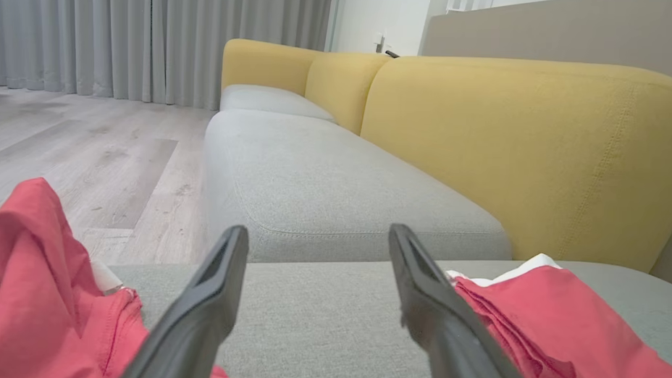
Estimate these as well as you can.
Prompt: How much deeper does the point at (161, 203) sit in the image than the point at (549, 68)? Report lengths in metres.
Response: 0.481 metres.

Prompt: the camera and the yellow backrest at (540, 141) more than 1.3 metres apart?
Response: no

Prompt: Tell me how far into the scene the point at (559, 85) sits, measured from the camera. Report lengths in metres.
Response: Around 0.741 metres.

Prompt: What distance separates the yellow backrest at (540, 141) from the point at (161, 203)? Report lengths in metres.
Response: approx 1.202 metres

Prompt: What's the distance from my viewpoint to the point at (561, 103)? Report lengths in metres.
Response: I'd say 0.718 metres.

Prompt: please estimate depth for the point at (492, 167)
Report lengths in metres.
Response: 0.856 metres, roughly.

